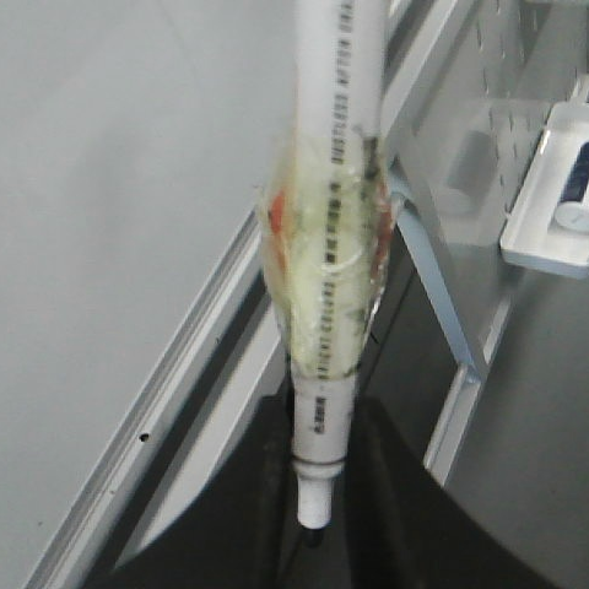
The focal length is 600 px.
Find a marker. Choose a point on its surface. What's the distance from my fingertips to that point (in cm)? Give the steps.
Where the fingertips would meet: pixel (320, 442), depth ≈ 11.6 cm
Marker: pixel (328, 246), depth ≈ 8.7 cm
Forward = object depth - fingertip depth = 8.7 - 11.6 = -2.9 cm
Right of the fingertips ≈ 0.1 cm
Down from the fingertips ≈ -3.6 cm
Total distance = sqrt(forward^2 + right^2 + down^2) = sqrt((-2.9)^2 + 0.1^2 + (-3.6)^2) = 4.6 cm
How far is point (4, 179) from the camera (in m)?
0.147
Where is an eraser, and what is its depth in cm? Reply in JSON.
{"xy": [569, 184], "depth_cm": 57.3}
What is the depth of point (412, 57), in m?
0.320
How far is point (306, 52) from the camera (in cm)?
7.9
